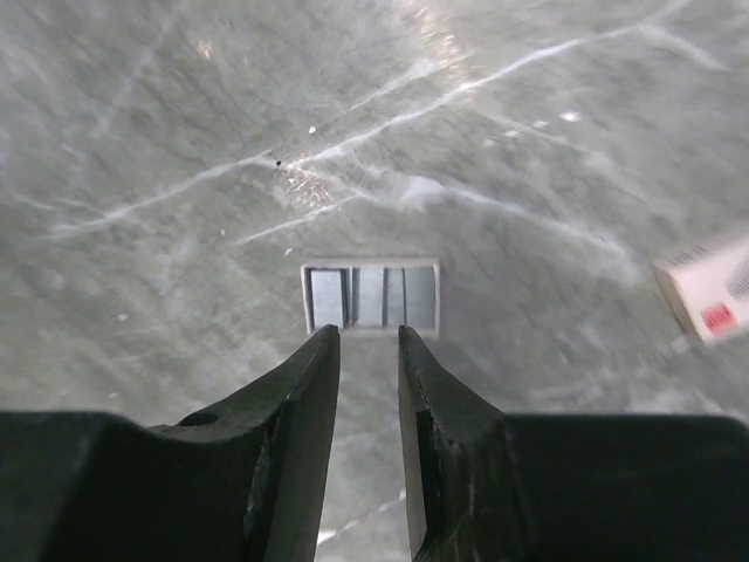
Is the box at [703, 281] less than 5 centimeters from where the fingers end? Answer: No.
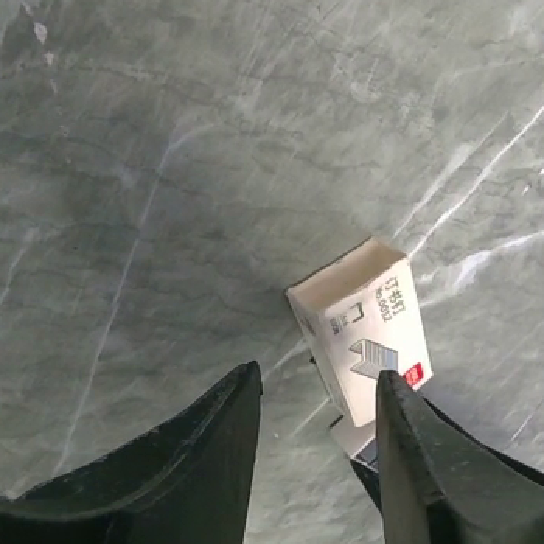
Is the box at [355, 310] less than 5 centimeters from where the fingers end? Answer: Yes.
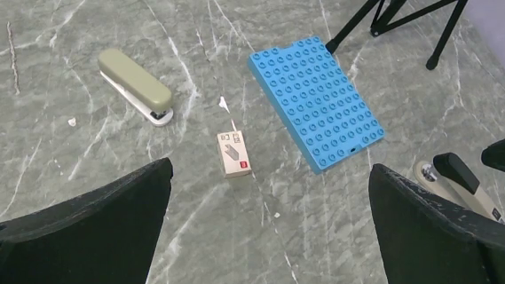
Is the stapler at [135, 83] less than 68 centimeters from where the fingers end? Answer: Yes.
